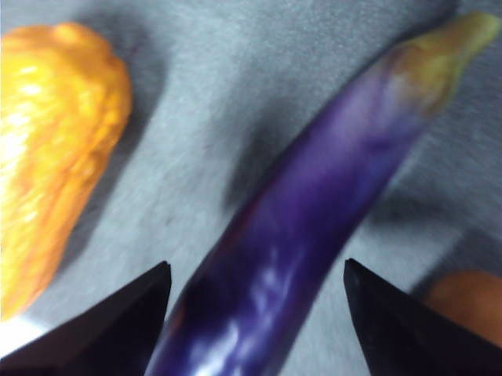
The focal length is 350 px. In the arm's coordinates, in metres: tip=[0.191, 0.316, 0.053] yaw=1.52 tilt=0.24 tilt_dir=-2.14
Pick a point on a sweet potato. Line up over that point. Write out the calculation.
Sweet potato: pixel (463, 301)
Where the gripper would land: (260, 271)
Offset right in the image ~ 0.068 m
Offset up in the image ~ -0.007 m
Image right, in the arm's axes = (cos(yaw), sin(yaw)) = (cos(1.52), sin(1.52)) = (0.051, 0.999)
Image up, in the arm's axes = (-sin(yaw), cos(yaw)) = (-0.999, 0.051)
Move = offset right * image right + offset up * image up = 0.068 * (0.051, 0.999) + (-0.007) * (-0.999, 0.051) = (0.010, 0.068) m
Goal = tip + move = (0.191, 0.316) + (0.010, 0.068) = (0.201, 0.384) m
Length of the move = sqrt(0.010**2 + 0.068**2) = 0.069 m
Lined up before the move (within 0.02 m)? 0.069 >= 0.02, so no
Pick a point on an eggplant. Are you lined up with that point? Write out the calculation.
Eggplant: pixel (314, 227)
Where the gripper would land: (260, 271)
Offset right in the image ~ 0.018 m
Offset up in the image ~ 0.017 m
Image right, in the arm's axes = (cos(yaw), sin(yaw)) = (cos(1.52), sin(1.52)) = (0.051, 0.999)
Image up, in the arm's axes = (-sin(yaw), cos(yaw)) = (-0.999, 0.051)
Move = offset right * image right + offset up * image up = 0.018 * (0.051, 0.999) + 0.017 * (-0.999, 0.051) = (-0.016, 0.019) m
Goal = tip + move = (0.191, 0.316) + (-0.016, 0.019) = (0.175, 0.335) m
Length of the move = sqrt((-0.016)**2 + 0.019**2) = 0.025 m
Lined up (within 0.02 m)? 0.025 >= 0.02, so no
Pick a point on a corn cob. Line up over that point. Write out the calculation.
Corn cob: pixel (47, 157)
Where the gripper would land: (260, 271)
Offset right in the image ~ -0.072 m
Offset up in the image ~ 0.038 m
Image right, in the arm's axes = (cos(yaw), sin(yaw)) = (cos(1.52), sin(1.52)) = (0.051, 0.999)
Image up, in the arm's axes = (-sin(yaw), cos(yaw)) = (-0.999, 0.051)
Move = offset right * image right + offset up * image up = -0.072 * (0.051, 0.999) + 0.038 * (-0.999, 0.051) = (-0.042, -0.070) m
Goal = tip + move = (0.191, 0.316) + (-0.042, -0.070) = (0.149, 0.246) m
Length of the move = sqrt((-0.042)**2 + (-0.070)**2) = 0.082 m
Lined up before the move (within 0.02 m)? 0.082 >= 0.02, so no
